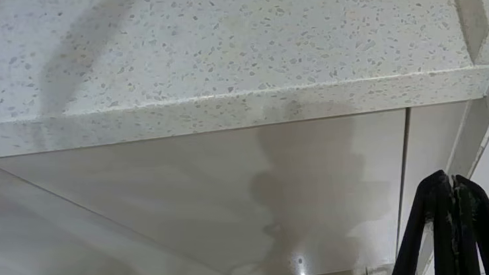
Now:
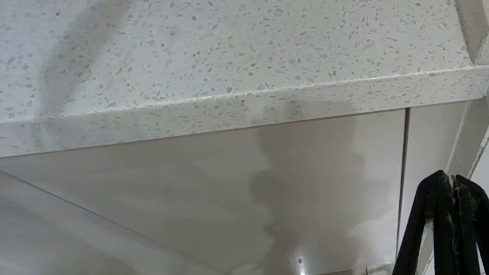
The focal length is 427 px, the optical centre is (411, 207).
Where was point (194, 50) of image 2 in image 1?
[195, 50]
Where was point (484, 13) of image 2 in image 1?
[485, 13]
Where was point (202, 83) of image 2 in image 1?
[203, 83]
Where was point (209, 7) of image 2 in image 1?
[210, 7]
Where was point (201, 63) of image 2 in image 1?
[203, 63]
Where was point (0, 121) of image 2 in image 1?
[3, 120]
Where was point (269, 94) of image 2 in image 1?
[271, 94]
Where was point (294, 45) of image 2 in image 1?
[295, 45]
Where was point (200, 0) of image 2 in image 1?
[201, 1]
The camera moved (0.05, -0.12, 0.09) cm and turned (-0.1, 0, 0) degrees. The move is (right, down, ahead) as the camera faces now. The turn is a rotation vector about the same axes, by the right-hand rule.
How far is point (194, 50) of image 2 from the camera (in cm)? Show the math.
In image 1: (195, 50)
Lens distortion: small
Without the rotation = (195, 50) rotated by (0.1, 0, 0) degrees = (195, 49)
Parallax in x = 195 - 194 = 1 px, too small to triangulate
Estimated depth ≈ 27.6 cm
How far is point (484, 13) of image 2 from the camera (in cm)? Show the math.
In image 1: (485, 13)
Lens distortion: small
Without the rotation = (485, 13) rotated by (0.1, 0, 0) degrees = (485, 12)
Parallax in x = 485 - 484 = 1 px, too small to triangulate
Estimated depth ≈ 24.9 cm
